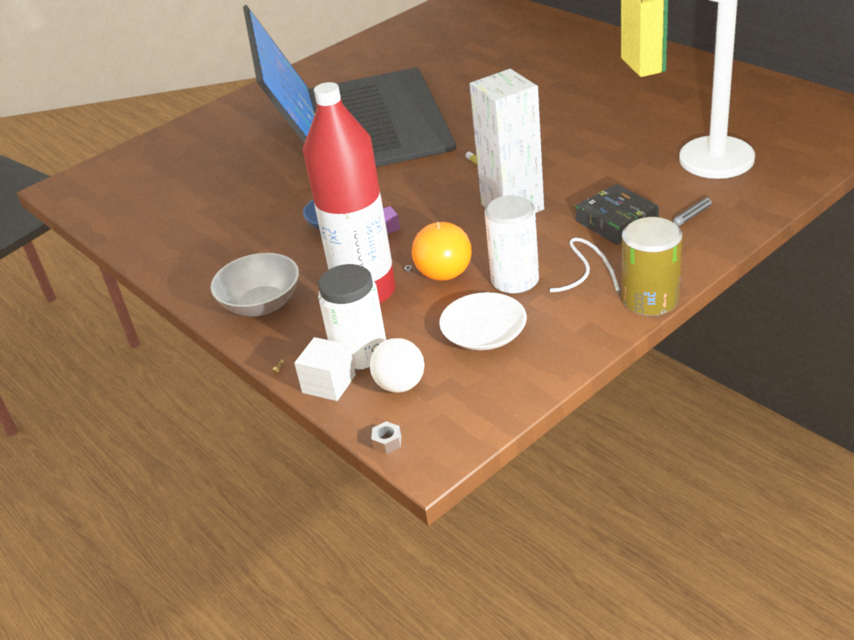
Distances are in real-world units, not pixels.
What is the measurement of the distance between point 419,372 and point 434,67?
0.92 meters

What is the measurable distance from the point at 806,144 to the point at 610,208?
373 millimetres

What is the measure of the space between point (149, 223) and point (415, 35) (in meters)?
0.76

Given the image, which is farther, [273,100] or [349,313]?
[273,100]

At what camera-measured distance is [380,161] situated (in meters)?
1.71

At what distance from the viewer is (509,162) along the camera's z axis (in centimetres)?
148.1

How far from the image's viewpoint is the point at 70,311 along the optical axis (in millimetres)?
2855

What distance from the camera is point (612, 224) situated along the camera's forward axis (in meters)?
1.46

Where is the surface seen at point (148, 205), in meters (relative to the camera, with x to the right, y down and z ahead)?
(-0.462, -0.189, 1.706)

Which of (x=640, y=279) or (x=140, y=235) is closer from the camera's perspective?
(x=640, y=279)

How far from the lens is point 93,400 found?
100.37 inches

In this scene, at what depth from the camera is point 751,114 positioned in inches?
67.33

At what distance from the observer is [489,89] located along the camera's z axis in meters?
1.44

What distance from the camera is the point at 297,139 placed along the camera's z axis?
182.5cm

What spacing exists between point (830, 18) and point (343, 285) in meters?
0.99

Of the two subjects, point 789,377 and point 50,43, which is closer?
point 789,377

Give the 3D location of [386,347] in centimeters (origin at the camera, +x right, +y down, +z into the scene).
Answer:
(-5.0, 3.3, 124.9)
